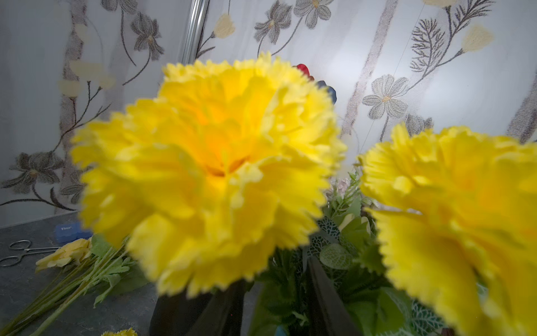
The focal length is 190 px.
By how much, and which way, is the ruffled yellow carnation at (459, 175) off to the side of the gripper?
Right: 63 mm.
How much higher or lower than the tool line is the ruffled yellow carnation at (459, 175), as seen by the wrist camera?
Up: 55 mm.
